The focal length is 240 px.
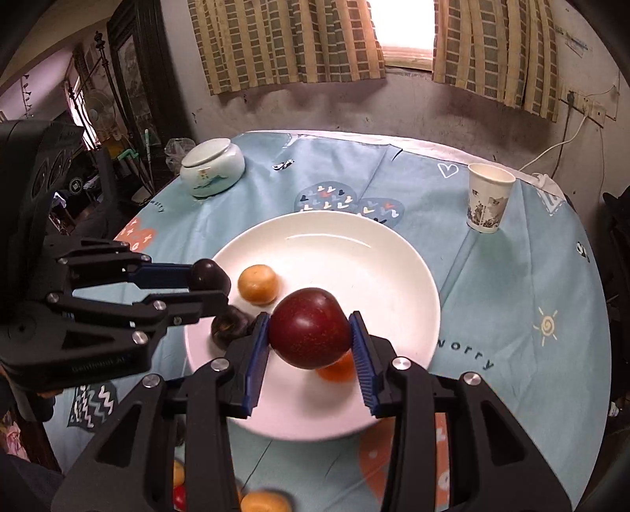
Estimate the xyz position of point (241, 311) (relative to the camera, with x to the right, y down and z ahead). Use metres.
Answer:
(-0.070, 0.054, 0.231)

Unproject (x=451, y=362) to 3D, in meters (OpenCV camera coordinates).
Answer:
(0.131, 0.099, 0.184)

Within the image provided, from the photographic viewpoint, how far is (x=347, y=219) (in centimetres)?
29.1

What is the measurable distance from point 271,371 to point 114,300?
304 mm

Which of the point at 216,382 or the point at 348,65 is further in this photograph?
the point at 348,65

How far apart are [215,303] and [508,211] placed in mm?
412

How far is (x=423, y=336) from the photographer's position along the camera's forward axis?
18.9 centimetres

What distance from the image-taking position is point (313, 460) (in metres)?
0.150

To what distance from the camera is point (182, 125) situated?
127.5cm

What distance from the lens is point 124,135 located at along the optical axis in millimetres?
1418

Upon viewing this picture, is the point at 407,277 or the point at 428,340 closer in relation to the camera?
the point at 428,340

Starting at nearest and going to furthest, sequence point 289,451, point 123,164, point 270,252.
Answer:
point 289,451, point 270,252, point 123,164

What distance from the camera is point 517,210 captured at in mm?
281

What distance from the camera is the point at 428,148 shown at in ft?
1.399

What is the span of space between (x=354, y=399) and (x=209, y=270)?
154mm

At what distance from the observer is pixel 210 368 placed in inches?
2.89

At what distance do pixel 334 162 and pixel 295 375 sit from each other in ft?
1.242
